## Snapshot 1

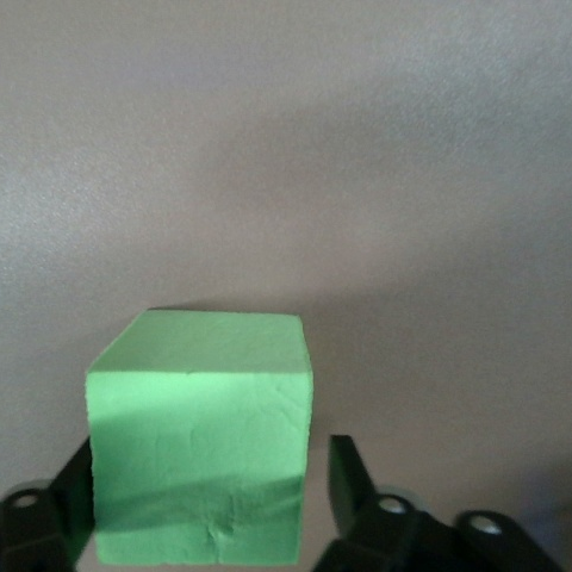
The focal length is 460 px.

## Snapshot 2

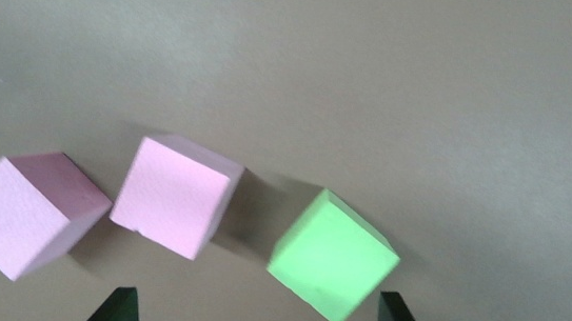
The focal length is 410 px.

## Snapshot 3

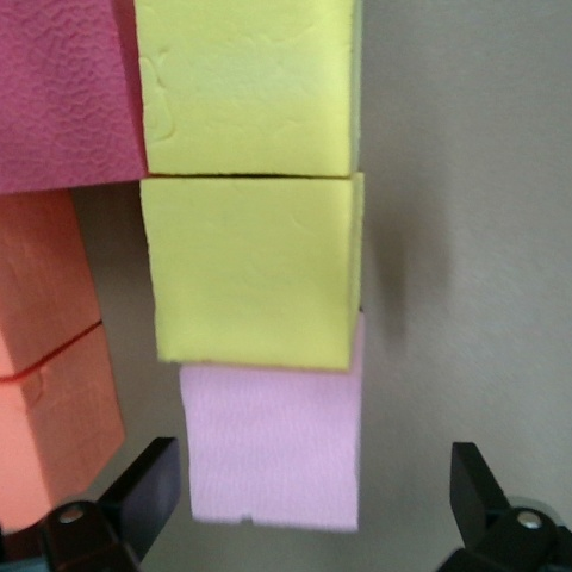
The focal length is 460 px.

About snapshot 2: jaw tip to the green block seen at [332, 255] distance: 102 millimeters
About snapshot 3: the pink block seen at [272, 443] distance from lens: 164 millimeters
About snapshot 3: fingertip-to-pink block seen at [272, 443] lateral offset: Left by 16 millimeters
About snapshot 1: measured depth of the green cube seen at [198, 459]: 125 millimeters
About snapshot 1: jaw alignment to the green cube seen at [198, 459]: Left by 4 millimeters, up by 20 millimeters
